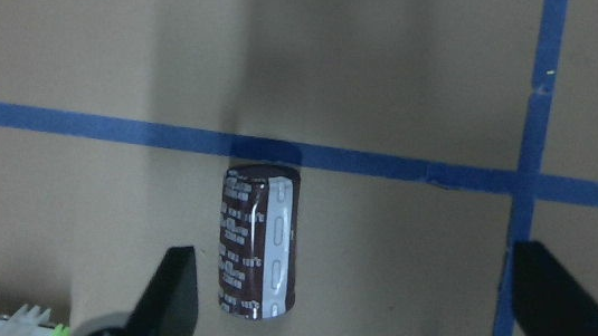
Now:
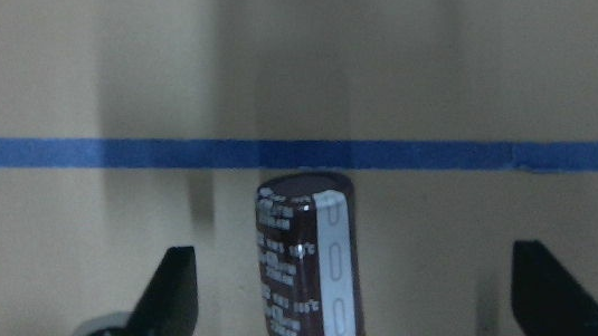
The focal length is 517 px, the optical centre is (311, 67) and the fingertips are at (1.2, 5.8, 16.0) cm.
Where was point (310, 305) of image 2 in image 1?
[254, 261]
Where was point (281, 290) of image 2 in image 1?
[234, 248]
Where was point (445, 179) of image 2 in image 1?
[372, 182]
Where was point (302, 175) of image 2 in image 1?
[263, 165]
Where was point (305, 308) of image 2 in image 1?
[251, 263]
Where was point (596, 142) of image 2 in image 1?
[491, 169]
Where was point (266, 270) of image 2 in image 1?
[225, 232]
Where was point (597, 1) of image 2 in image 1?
[506, 59]
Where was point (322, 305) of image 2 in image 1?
[264, 263]
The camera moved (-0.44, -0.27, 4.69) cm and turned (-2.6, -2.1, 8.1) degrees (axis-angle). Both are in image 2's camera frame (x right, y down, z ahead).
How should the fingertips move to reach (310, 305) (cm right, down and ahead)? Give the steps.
Same point in image 1: (254, 261)
Lens distortion: small
Corrected for the turn = (254, 261) rotated by (2.6, 2.1, -8.1) degrees = (300, 239)
Shift in y = 239 - 305 = -66 px
Pixels from centre = 239 - 67 = 172 px
Depth = (focal length × move down - pixels from centre × move ahead) / shift = (517 × (-0.27) - 172 × 4.69) / (-66) = (-139.59 - 806.68) / (-66) = -946.27 / (-66) = 14.3 cm
Right of the camera = (x - centre x) × depth / focal length = (310 - 311) × 14.3 / 517 = 0.0 cm
Down from the camera = (y - centre y) × depth / focal length = (305 - 67) × 14.3 / 517 = 6.6 cm
Offset = (right, down, depth) - fingertips = (0.0, 6.6, 14.3) - (1.2, 5.8, 16.0) = (-1.2, 0.8, -1.7) cm
Between the fingers? yes
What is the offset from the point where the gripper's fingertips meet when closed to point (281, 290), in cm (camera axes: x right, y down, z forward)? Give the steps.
Same point in image 1: (234, 248)
Lens distortion: small
Corrected for the turn = (234, 248) rotated by (2.6, 2.1, -8.1) degrees = (278, 229)
Shift in y = 229 - 290 = -61 px
Pixels from centre = 229 - 67 = 162 px
Depth = (focal length × move down - pixels from centre × move ahead) / shift = (517 × (-0.27) - 162 × 4.69) / (-61) = (-139.59 - 759.78) / (-61) = -899.37 / (-61) = 14.7 cm
Right of the camera = (x - centre x) × depth / focal length = (281 - 311) × 14.7 / 517 = -0.9 cm
Down from the camera = (y - centre y) × depth / focal length = (290 - 67) × 14.7 / 517 = 6.3 cm
Offset = (right, down, depth) - fingertips = (-0.9, 6.3, 14.7) - (1.2, 5.8, 16.0) = (-2.1, 0.5, -1.3) cm
Between the fingers? maybe
